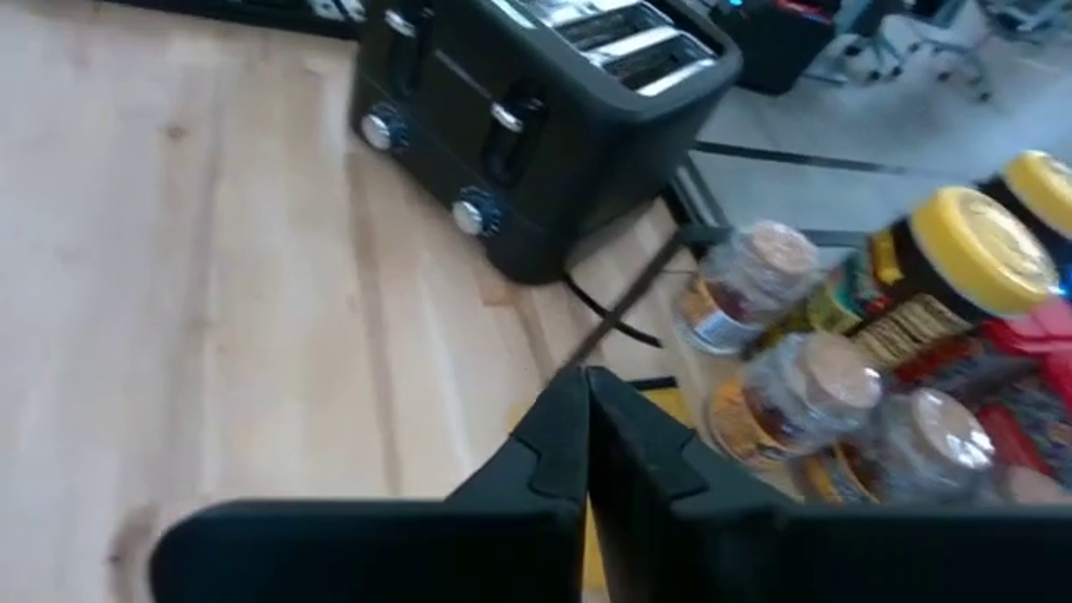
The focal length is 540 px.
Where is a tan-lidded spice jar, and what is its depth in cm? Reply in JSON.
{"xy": [801, 394], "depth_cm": 19.3}
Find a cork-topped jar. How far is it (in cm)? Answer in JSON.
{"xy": [917, 459], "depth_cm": 19.1}
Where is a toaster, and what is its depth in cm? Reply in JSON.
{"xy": [533, 101], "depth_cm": 33.9}
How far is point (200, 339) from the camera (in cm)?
32.5
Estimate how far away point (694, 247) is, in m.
0.257
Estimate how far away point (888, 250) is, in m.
0.200
